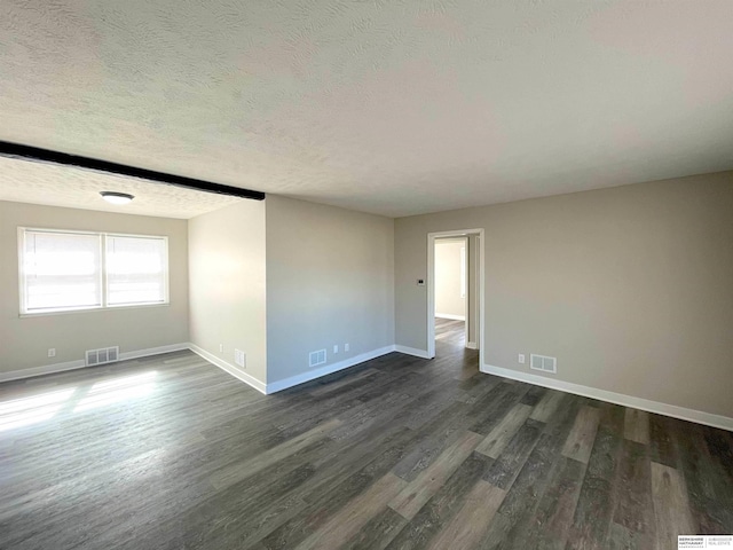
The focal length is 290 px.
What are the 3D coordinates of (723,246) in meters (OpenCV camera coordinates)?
(3.54, -0.28, 2.93)

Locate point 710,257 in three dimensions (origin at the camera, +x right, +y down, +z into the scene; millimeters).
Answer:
(3488, -180, 2988)

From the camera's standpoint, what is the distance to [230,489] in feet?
7.07

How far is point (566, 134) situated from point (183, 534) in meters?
3.63

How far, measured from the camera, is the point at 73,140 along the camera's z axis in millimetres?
2166

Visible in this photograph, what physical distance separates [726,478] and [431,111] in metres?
3.45

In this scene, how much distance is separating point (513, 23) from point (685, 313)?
369 centimetres

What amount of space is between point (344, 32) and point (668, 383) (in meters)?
4.47

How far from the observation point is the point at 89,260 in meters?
4.88

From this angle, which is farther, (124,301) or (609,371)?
(124,301)

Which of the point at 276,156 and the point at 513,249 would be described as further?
the point at 513,249

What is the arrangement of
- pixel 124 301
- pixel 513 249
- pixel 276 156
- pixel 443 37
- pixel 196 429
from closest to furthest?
pixel 443 37, pixel 276 156, pixel 196 429, pixel 513 249, pixel 124 301

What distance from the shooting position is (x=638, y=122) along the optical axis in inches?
75.9

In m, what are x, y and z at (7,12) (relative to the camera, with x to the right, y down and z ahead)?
(-1.28, -0.94, 1.05)

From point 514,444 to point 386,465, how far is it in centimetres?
122

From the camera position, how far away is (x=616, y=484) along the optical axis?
2.19 m

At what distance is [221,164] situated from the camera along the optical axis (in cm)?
273

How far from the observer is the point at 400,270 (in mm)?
5605

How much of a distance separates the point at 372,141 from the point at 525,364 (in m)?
3.70

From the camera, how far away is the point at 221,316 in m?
4.75

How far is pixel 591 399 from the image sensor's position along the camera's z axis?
141 inches

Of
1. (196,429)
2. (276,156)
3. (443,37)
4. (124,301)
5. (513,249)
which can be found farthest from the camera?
(124,301)

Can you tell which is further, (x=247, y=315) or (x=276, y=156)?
(x=247, y=315)
